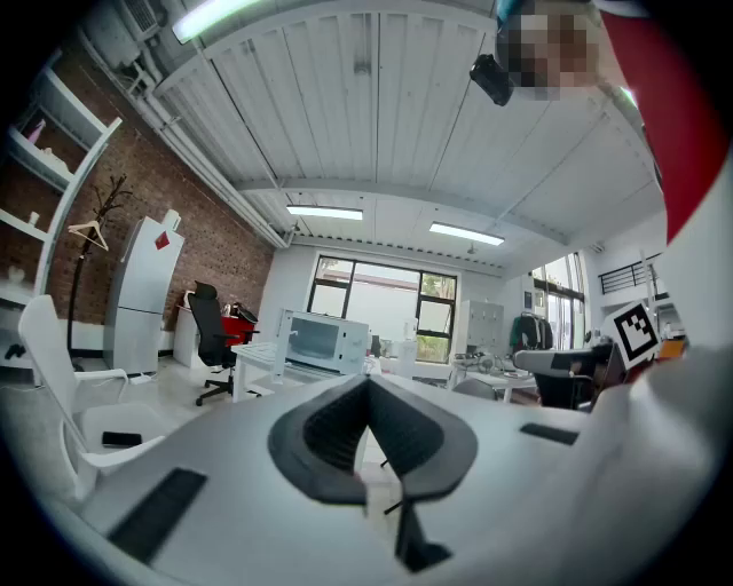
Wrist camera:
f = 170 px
How far is the surface at (x=408, y=310) away from the microwave at (x=325, y=340) (m)? Return JSON.

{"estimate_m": 3.28}

Give an estimate of the distance between the surface at (x=462, y=262) and the surface at (x=361, y=245). (Unit: m) Return JSON.

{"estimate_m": 2.35}

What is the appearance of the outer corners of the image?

Dark, with black vignetting.

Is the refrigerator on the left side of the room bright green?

No, it is silver-grey.

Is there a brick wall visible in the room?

Yes, a brown brick wall is visible on the left side.

How far from the camera would you say the surface at (x=444, y=271) is (m)? Return JSON.

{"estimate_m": 3.87}

